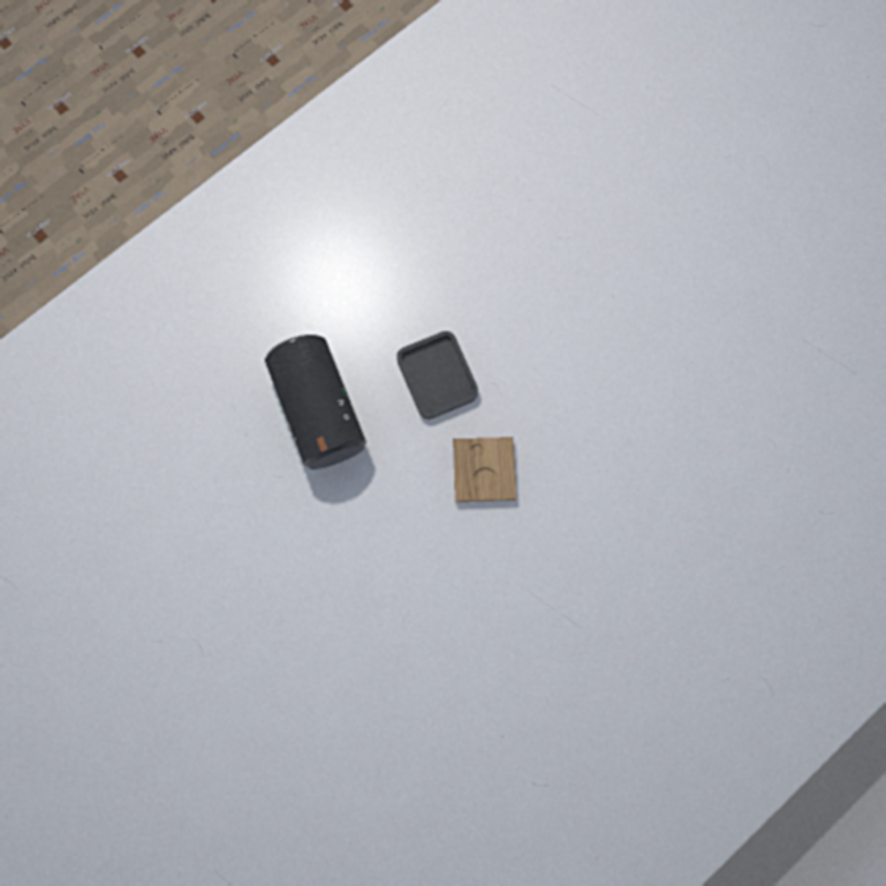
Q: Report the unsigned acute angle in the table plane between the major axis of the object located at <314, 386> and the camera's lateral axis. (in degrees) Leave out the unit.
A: 68
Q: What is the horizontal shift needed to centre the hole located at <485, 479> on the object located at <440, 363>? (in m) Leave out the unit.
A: 0.120
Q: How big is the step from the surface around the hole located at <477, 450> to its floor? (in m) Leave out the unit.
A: 0.003
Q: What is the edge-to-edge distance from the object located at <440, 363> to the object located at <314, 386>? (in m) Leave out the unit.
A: 0.061
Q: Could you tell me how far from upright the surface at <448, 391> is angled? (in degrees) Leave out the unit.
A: 89
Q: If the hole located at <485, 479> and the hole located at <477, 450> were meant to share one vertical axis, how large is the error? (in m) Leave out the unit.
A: 0.030
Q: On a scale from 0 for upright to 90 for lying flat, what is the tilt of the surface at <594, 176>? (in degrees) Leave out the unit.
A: 90
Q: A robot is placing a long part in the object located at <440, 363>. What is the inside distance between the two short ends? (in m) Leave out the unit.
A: 0.070
